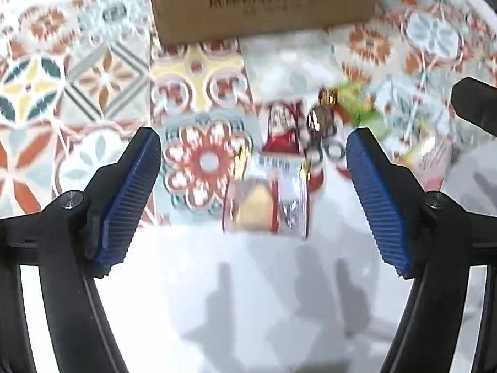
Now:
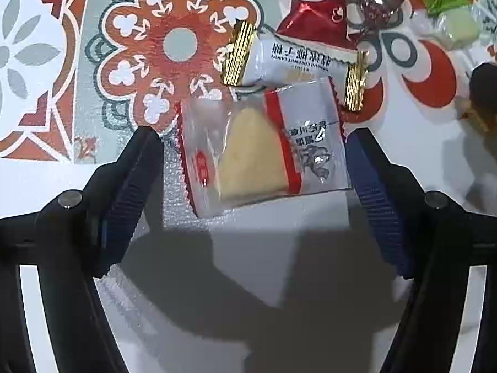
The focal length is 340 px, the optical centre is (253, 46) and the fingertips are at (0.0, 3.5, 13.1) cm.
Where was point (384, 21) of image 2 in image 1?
[323, 136]
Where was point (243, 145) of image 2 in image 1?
[254, 201]
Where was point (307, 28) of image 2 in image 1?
[276, 149]
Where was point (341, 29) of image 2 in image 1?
[295, 147]
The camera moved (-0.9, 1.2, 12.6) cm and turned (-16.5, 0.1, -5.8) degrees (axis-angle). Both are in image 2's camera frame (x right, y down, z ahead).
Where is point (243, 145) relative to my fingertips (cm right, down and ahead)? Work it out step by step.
Match in image 1: (254, 201)
Lens distortion: too large to triangulate
Depth by eye ~ 11.6 cm
Right of the camera = (x - centre x) * depth / focal length = (243 - 253) * 11.6 / 340 = -0.3 cm
Down from the camera = (y - centre y) * depth / focal length = (145 - 46) * 11.6 / 340 = 3.4 cm
Offset = (right, down, depth) - fingertips = (-0.3, 3.4, 11.6) - (0.0, 3.5, 13.1) = (-0.3, -0.1, -1.5) cm
Between the fingers? yes
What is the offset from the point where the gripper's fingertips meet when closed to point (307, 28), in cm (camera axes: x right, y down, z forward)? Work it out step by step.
Match in image 1: (276, 149)
Lens distortion: small
With the camera's turn undone = (276, 149) rotated by (16.5, -0.1, 5.8) degrees = (269, 50)
Shift in x = 269 - 307 = -38 px
Pixels from centre = 269 - 253 = 16 px
Depth = (focal length * move right - pixels from centre * move ahead) / shift = (340 * (-0.9) - 16 * 12.6) / (-38) = (-306 - 201.6) / (-38) = -507.6 / (-38) = 13.4 cm
Right of the camera = (x - centre x) * depth / focal length = (307 - 253) * 13.4 / 340 = 2.1 cm
Down from the camera = (y - centre y) * depth / focal length = (28 - 46) * 13.4 / 340 = -0.7 cm
Offset = (right, down, depth) - fingertips = (2.1, -0.7, 13.4) - (0.0, 3.5, 13.1) = (2.1, -4.2, 0.3) cm
Between the fingers? no
